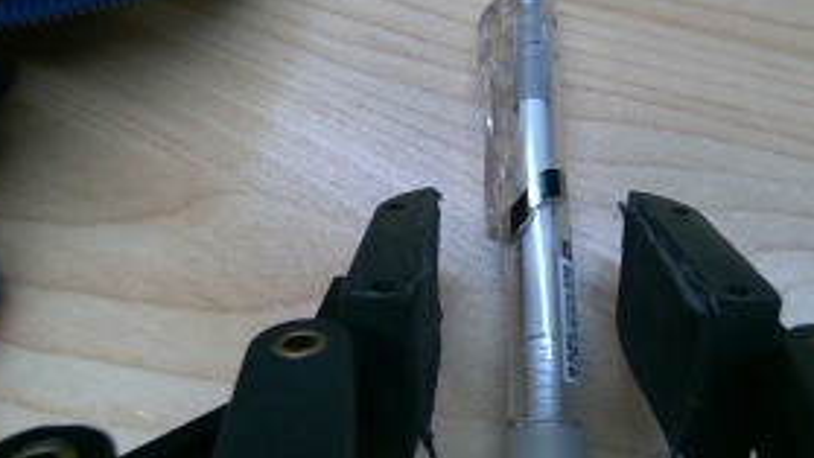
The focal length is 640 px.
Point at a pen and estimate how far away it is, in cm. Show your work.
Pixel: (526, 176)
Edges: (506, 266), (570, 262)
Apparent span = √((570 - 506)² + (266 - 262)²) = 64 px
Physical span ≈ 1.1 cm
Distance = focal length × physical span / apparent span = 640 × 1.1 / 64 = 11.0 cm
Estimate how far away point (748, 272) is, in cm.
7.2
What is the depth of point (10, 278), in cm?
11.7
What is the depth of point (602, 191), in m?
0.121
